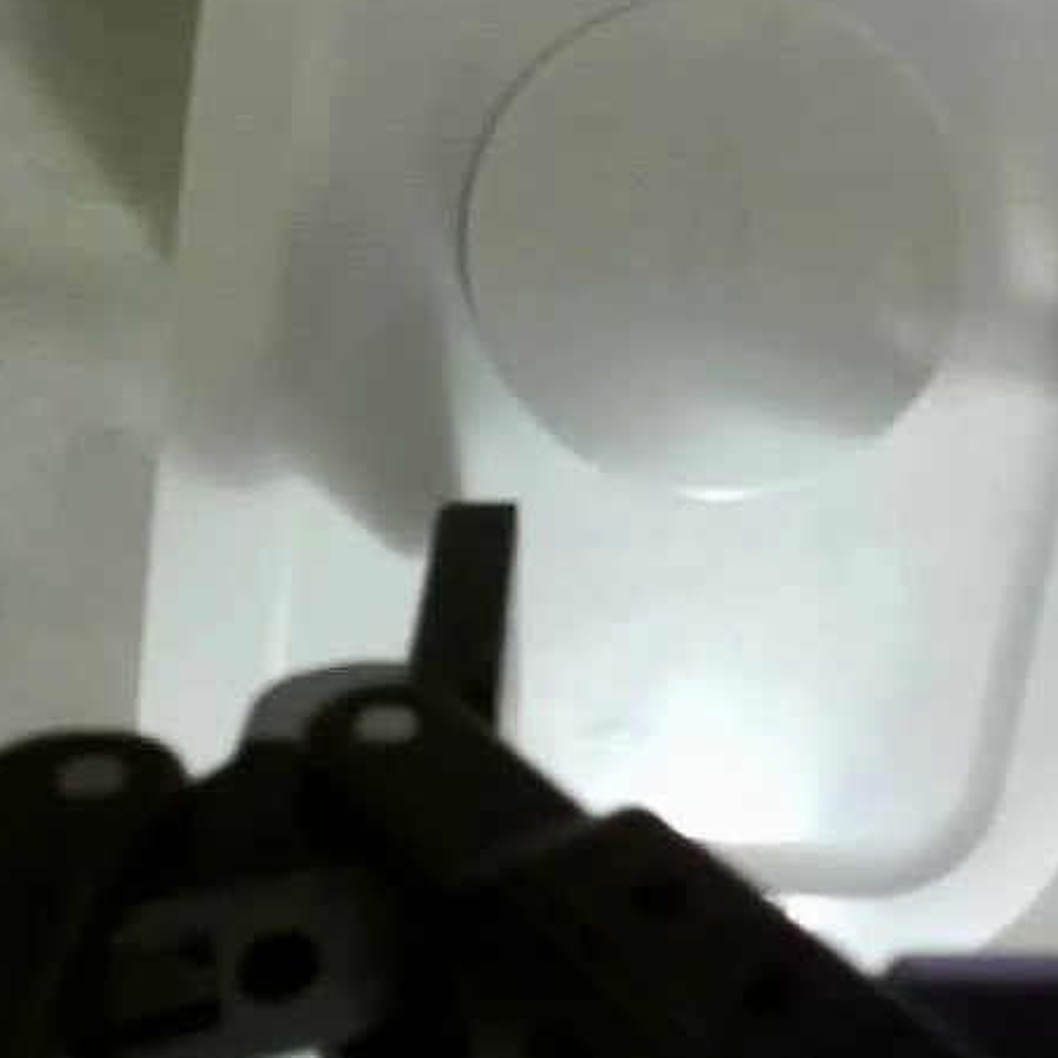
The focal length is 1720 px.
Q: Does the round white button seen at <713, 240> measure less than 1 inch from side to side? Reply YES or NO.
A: NO.
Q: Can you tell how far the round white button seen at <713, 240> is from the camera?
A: 178 millimetres.
